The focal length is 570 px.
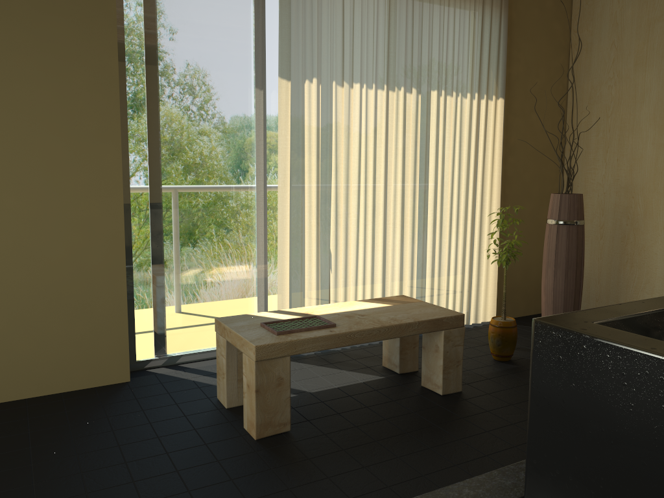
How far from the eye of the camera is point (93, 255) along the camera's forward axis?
2.87 meters

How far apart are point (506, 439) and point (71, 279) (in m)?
2.15

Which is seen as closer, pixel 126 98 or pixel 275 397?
pixel 275 397

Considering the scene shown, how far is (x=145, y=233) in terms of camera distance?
3149 mm

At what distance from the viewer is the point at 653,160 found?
3866mm

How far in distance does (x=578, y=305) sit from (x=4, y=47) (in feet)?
11.0

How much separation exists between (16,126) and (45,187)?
30 centimetres

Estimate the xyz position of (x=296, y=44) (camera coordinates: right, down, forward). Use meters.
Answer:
(-0.20, -1.10, 3.24)

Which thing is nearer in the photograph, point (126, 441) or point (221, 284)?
point (126, 441)

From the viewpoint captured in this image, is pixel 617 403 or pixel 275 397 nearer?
pixel 617 403

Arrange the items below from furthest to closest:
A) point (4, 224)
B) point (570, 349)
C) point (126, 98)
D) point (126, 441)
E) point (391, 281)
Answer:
point (391, 281) > point (126, 98) > point (4, 224) > point (126, 441) > point (570, 349)

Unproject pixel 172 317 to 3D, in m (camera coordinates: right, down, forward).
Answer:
(-0.91, 0.44, 3.27)

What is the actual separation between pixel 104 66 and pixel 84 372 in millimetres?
1526

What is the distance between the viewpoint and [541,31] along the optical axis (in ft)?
13.9

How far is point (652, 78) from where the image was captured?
3.84 metres

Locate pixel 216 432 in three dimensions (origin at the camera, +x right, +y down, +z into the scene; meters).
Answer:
(-0.49, 0.81, 2.43)

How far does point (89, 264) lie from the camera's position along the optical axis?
286cm

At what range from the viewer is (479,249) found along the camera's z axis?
409 centimetres

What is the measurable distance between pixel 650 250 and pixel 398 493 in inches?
113

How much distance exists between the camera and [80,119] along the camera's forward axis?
9.11 feet

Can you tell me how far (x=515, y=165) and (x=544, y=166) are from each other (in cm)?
30

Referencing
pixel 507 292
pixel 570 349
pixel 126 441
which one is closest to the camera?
pixel 570 349

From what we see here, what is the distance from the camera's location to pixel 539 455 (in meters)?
1.38
